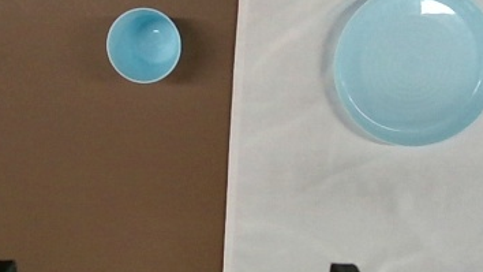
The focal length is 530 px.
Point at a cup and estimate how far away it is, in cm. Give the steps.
Location: (143, 47)
Edges: (144, 8), (144, 84)
Span in pixels = 84 - 8 = 76 px
Real span ≈ 8.5 cm
Depth = focal length * real span / span in pixels = 530 * 8.5 / 76 = 59.3 cm
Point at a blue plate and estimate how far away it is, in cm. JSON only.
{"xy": [415, 64], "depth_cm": 60.3}
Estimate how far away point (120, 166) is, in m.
0.645
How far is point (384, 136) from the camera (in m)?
0.615
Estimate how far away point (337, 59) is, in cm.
60.6
